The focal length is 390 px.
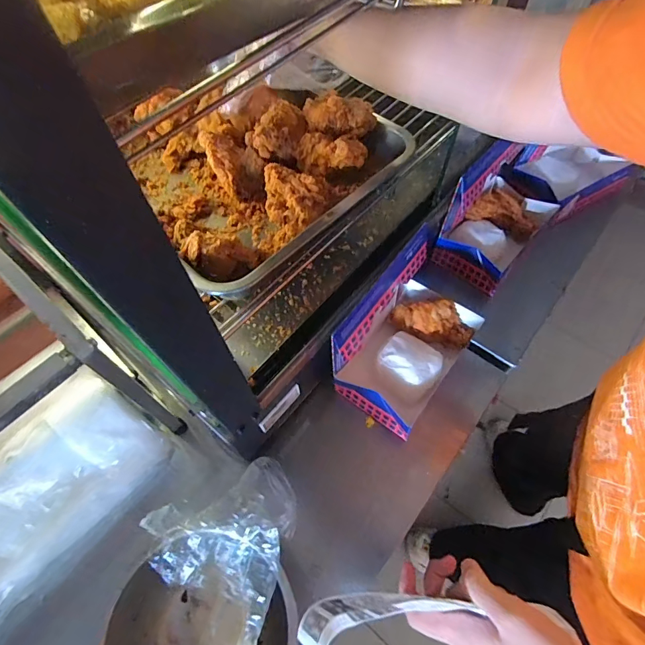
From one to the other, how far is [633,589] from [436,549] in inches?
25.66

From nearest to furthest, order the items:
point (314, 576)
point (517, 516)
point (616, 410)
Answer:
1. point (616, 410)
2. point (314, 576)
3. point (517, 516)

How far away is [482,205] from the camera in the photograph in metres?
0.598

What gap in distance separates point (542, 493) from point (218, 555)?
1106 mm

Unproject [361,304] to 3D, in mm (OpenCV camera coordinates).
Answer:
(41, -19, 412)

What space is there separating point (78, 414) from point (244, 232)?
27.5cm

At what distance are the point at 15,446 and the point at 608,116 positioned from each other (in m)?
0.597

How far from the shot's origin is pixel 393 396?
0.519m

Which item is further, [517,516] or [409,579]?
[517,516]

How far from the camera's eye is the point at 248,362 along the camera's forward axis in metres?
0.407

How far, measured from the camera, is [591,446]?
322 millimetres

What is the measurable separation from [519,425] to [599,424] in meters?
1.000

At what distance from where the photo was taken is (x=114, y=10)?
0.889 ft

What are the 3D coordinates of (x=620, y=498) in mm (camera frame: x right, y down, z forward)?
(210, 124, 277)

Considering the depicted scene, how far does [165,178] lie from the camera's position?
0.472 metres

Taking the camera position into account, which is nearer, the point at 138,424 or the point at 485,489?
the point at 138,424

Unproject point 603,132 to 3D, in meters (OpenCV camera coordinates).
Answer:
(0.175, -0.118, 0.245)

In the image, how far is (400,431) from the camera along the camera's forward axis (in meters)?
0.478

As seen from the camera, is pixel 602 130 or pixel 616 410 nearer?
pixel 602 130

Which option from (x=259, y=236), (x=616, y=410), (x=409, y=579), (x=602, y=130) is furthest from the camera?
(x=259, y=236)

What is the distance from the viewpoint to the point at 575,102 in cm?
24.2

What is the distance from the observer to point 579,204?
2.088ft

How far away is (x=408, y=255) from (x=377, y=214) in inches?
3.73
